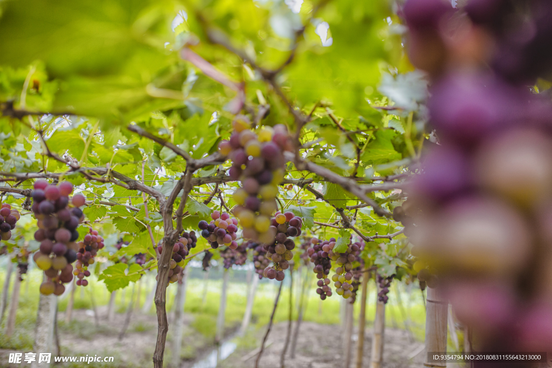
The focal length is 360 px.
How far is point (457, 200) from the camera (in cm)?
34.7
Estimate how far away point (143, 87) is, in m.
0.461
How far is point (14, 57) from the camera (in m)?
0.420
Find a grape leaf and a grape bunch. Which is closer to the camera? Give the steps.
Grape leaf: pixel (119, 276), depth: about 95.5 cm
Grape bunch: pixel (256, 174), depth: about 50.5 cm
Compare the depths: 50.5 < 95.5
Answer: grape bunch
